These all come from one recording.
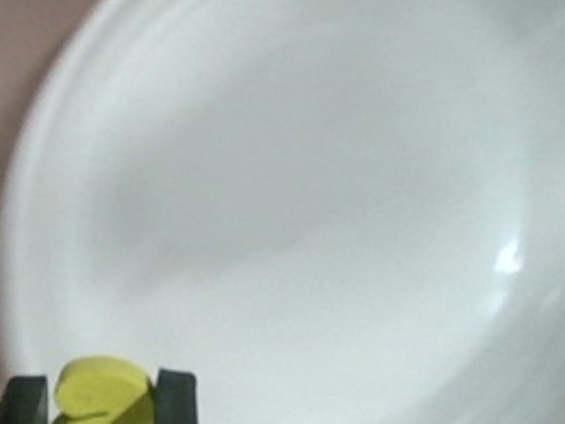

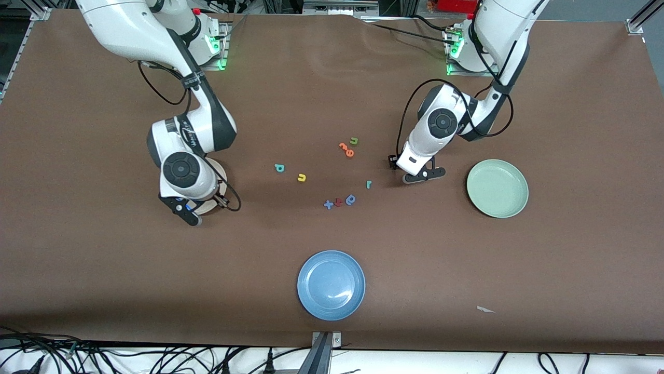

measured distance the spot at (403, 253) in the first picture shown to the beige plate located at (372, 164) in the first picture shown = 3 cm
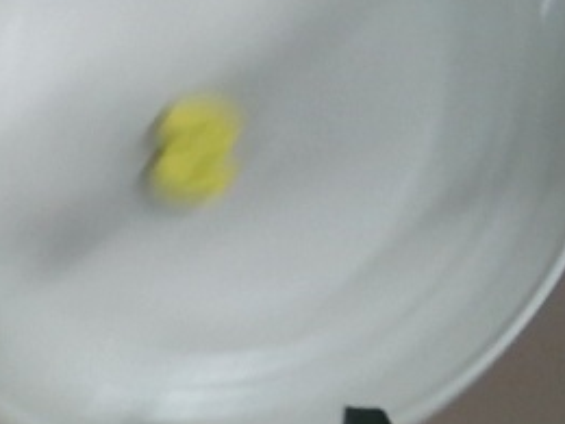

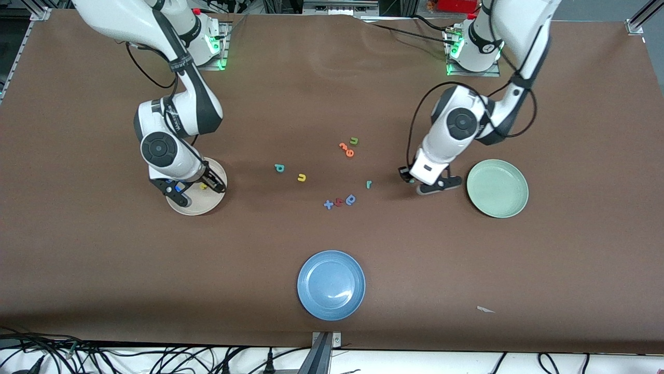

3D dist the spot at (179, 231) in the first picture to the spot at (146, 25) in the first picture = 6 cm
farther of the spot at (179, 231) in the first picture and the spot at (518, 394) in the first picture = the spot at (518, 394) in the first picture
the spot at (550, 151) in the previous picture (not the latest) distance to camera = 24 cm
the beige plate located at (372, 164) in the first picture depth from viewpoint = 25 cm
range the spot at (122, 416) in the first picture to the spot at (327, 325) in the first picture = 11 cm
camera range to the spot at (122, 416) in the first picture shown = 15 cm
